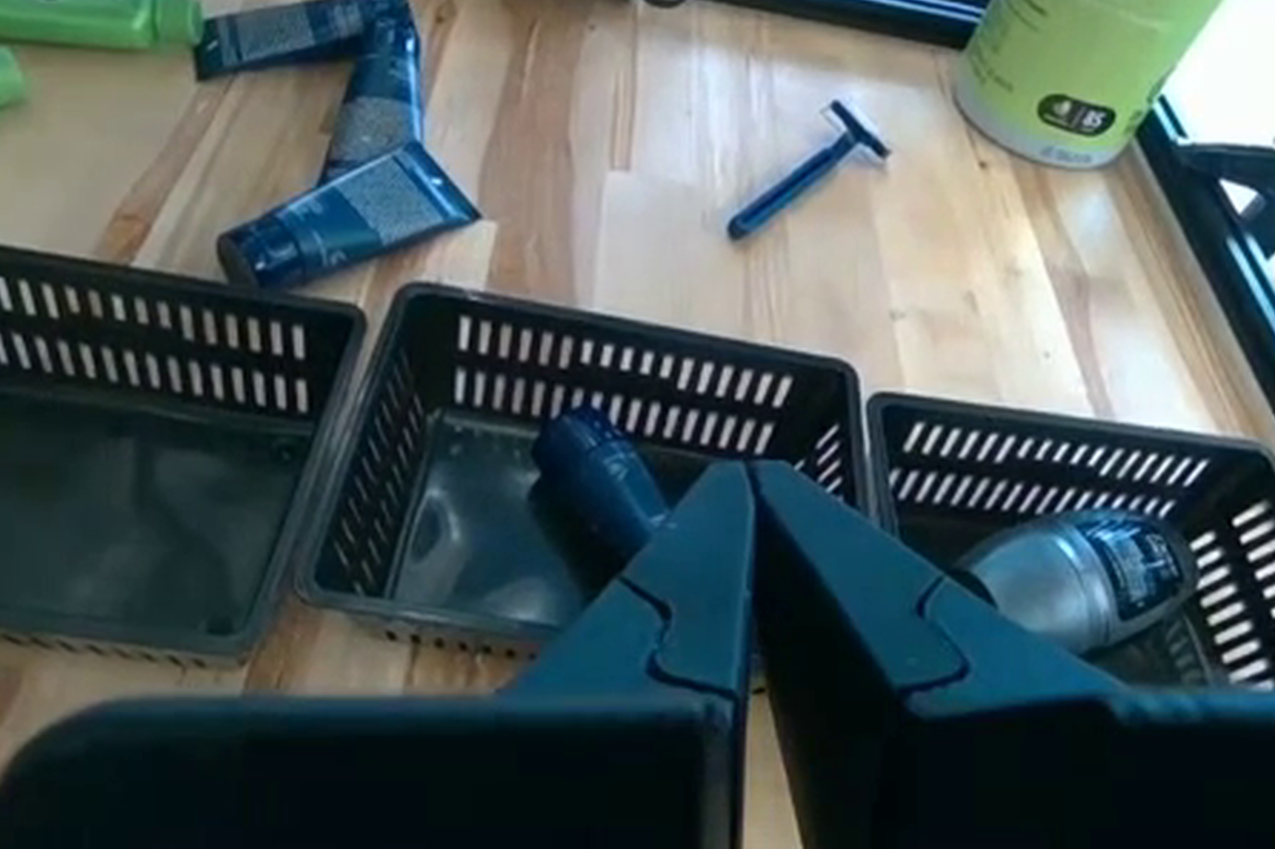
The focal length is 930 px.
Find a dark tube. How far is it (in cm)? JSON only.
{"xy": [307, 32], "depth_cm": 43.0}
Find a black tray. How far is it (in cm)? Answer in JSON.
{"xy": [35, 453], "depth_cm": 28.9}
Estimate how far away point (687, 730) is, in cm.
3.5
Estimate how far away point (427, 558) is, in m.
0.293
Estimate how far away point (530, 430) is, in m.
0.330
